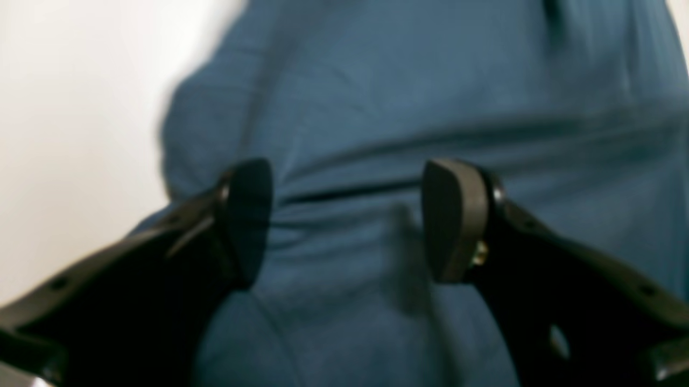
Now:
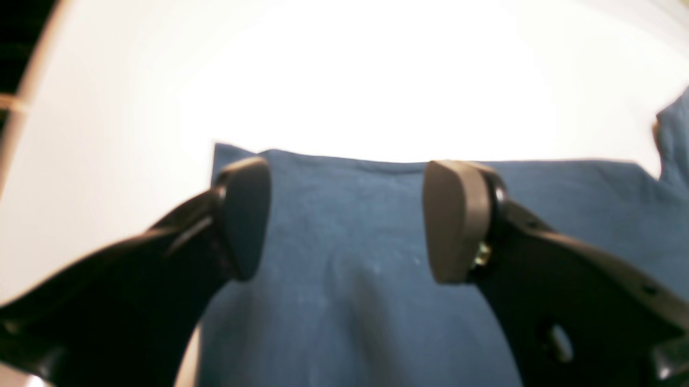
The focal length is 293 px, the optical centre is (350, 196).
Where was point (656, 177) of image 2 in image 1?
out of view
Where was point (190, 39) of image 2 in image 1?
out of view
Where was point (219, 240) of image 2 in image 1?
on the gripper
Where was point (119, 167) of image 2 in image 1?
out of view
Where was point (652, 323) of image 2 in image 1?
on the gripper
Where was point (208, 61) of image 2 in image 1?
out of view
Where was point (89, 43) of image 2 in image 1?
out of view
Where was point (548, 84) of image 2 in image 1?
out of view
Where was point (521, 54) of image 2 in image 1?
out of view
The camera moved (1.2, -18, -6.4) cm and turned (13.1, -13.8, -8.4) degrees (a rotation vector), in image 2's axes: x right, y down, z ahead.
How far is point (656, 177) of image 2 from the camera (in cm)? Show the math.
Same point in image 1: out of view, so can't triangulate
Depth by eye ≈ 26.8 cm
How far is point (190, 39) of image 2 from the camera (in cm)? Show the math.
Same point in image 1: out of view, so can't triangulate
Depth by eye ≈ 22.9 cm
